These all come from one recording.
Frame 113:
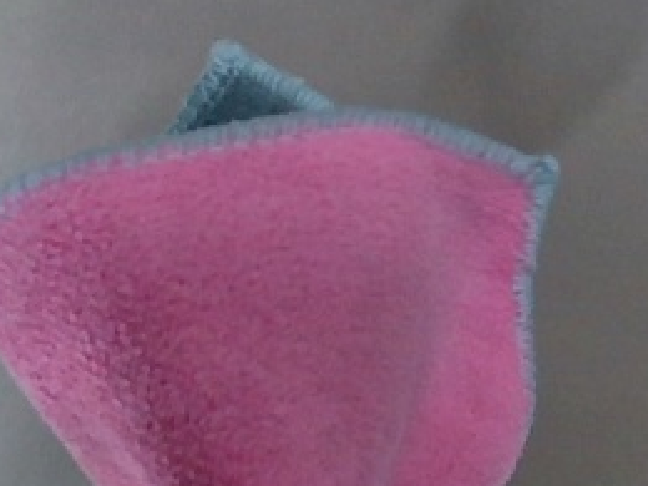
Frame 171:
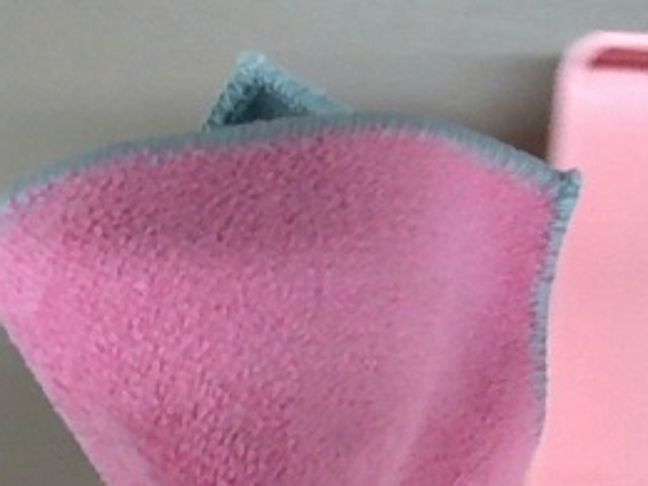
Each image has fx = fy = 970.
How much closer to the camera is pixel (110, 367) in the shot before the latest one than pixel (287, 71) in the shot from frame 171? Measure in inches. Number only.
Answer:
11.2
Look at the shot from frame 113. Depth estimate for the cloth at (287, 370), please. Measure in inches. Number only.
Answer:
5.8
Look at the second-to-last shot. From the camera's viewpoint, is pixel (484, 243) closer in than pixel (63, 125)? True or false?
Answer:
True.
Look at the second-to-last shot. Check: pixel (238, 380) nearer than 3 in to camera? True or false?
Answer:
False.
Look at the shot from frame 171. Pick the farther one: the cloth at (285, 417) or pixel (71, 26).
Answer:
pixel (71, 26)
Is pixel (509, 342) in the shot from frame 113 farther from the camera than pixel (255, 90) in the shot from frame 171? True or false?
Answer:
False.
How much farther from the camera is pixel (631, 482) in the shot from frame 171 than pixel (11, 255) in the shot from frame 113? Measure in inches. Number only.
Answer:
11.6
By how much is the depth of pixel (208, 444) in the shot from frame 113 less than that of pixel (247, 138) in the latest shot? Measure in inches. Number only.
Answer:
0.8
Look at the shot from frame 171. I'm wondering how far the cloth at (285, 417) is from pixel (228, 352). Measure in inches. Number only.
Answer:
0.5
